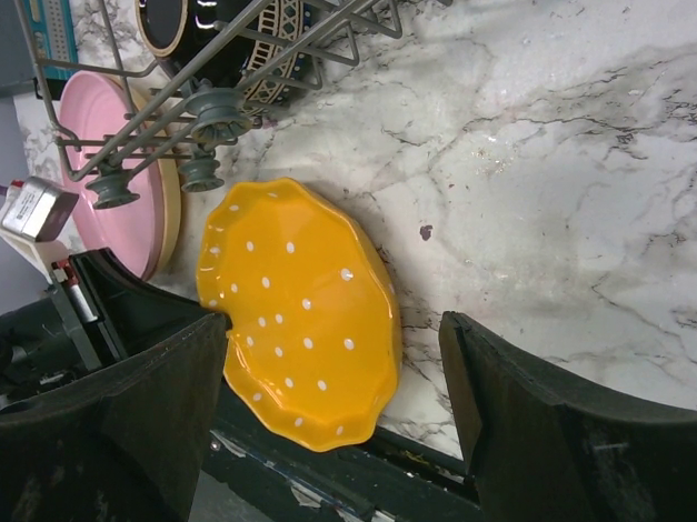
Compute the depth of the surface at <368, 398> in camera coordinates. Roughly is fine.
Somewhere near 29 centimeters.

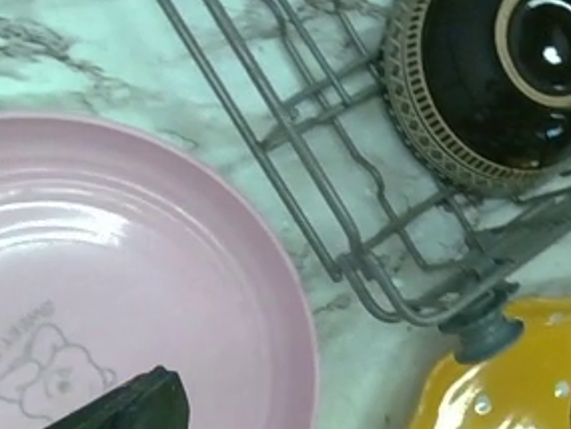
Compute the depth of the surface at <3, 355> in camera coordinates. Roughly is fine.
Somewhere near 32 centimeters.

